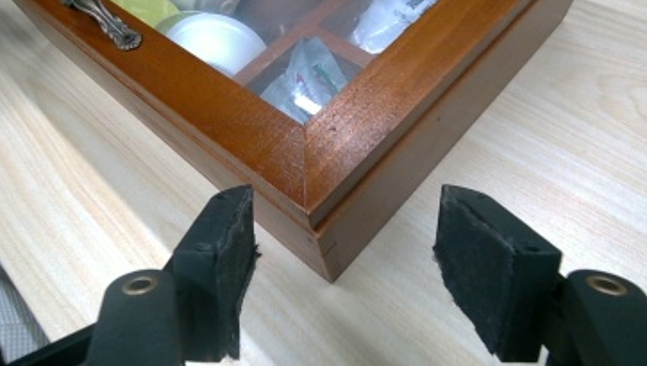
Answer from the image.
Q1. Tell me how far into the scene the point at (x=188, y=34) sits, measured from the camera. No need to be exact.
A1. about 16 cm

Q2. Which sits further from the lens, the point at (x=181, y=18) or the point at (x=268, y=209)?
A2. the point at (x=181, y=18)

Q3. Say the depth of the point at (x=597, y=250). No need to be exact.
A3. about 15 cm

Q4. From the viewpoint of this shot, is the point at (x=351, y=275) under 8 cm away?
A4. no

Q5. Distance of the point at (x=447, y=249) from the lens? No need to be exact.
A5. about 9 cm

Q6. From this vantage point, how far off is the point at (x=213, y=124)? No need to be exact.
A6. about 12 cm

